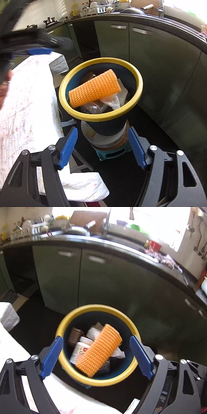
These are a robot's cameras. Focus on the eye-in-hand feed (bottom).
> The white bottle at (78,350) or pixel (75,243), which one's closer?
white bottle at (78,350)
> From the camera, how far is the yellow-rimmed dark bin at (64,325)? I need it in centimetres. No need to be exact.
24
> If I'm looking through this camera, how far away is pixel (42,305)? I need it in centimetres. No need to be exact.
99
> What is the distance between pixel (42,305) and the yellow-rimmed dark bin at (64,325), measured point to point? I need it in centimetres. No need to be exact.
97
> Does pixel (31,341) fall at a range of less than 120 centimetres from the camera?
yep
